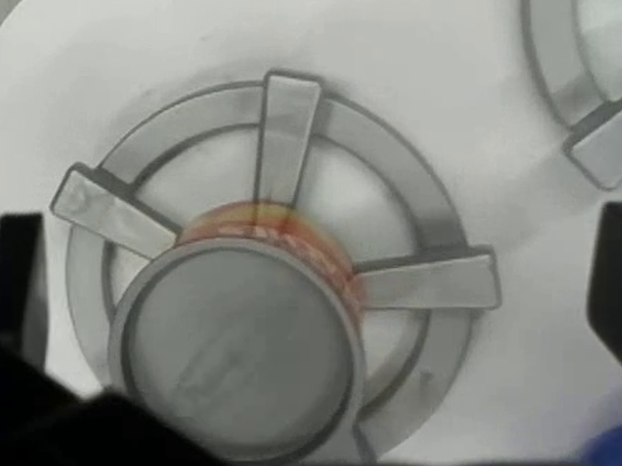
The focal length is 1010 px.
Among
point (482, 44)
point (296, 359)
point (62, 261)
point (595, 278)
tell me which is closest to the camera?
point (595, 278)

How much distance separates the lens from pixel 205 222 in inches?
12.49

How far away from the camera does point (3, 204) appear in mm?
347

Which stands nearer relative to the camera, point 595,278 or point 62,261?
point 595,278

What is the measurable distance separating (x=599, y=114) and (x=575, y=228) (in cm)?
4.0

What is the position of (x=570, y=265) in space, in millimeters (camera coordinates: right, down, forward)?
(78, 9, 330)

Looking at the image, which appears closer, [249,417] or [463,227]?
[249,417]

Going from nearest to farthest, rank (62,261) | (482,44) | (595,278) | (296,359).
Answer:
(595,278) → (296,359) → (482,44) → (62,261)

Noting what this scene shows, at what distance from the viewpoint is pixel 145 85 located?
33.3cm

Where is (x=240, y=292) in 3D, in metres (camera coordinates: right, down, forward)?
(-0.019, 0.015, 0.266)

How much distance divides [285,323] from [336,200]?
75mm

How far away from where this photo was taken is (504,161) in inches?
12.79

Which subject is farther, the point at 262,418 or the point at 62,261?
the point at 62,261

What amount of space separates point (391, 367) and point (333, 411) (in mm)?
79

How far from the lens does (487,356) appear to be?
0.341m

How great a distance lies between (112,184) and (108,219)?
1.2 cm

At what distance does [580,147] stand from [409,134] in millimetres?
53

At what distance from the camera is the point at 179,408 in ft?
0.889

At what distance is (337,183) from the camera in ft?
1.079

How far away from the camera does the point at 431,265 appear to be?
313 mm

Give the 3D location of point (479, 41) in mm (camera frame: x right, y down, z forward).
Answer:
(51, -59, 318)

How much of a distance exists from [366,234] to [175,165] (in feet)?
0.222

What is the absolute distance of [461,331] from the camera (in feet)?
1.083
